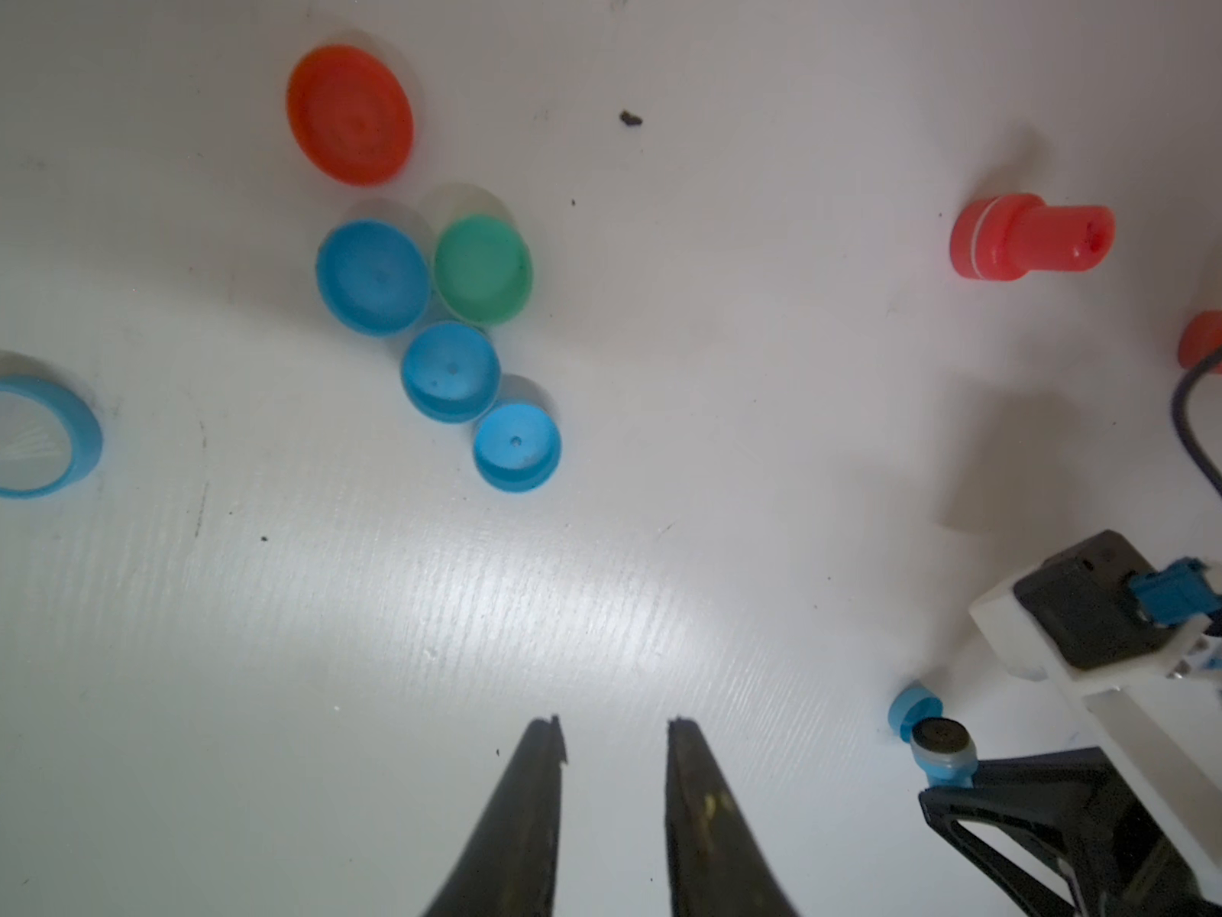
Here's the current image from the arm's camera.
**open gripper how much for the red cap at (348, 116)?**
2.7 centimetres.

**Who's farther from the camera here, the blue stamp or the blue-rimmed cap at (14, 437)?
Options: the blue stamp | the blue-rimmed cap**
the blue stamp

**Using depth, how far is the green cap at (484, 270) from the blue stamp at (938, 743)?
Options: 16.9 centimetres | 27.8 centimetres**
27.8 centimetres

